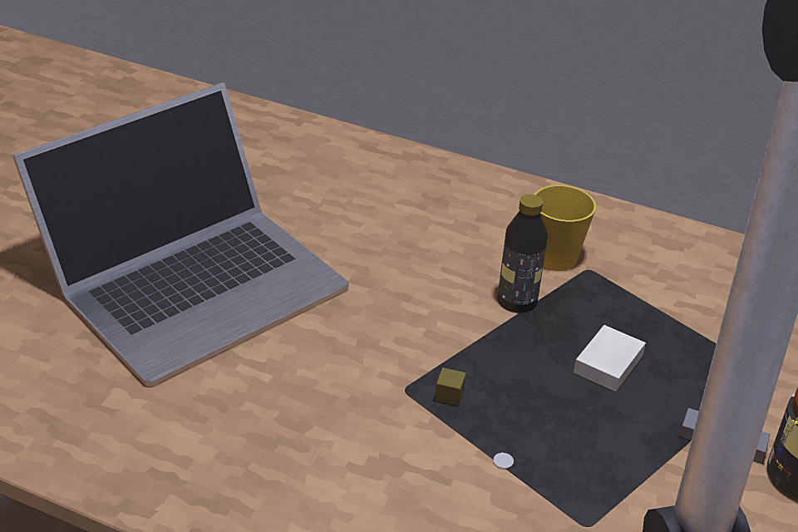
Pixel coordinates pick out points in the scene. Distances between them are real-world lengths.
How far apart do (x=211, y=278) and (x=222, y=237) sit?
9.4 cm

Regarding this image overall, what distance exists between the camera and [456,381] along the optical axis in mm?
1417

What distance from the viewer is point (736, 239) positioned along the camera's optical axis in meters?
1.732

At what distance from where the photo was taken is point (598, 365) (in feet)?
4.790

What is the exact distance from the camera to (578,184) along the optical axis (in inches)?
115.99

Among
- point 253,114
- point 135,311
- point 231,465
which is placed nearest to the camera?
point 231,465

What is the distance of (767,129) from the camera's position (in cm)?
320.8

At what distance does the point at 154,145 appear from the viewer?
1.595 meters

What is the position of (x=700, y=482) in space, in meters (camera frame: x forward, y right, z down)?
(1.081, 0.283, 0.204)

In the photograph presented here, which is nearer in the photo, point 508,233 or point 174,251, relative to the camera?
point 508,233

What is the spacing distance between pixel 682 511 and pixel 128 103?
1237 mm

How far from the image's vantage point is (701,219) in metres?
2.845

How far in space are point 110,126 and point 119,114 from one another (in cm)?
39.6

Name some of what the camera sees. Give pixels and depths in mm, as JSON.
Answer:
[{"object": "block", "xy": [450, 386], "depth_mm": 1409}, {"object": "coin", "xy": [503, 460], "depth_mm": 1355}]

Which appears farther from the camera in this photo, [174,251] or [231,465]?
[174,251]

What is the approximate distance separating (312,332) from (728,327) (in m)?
0.669

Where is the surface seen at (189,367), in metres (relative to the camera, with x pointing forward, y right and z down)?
(1.455, -0.266, 0.129)

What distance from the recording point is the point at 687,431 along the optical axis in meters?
1.390
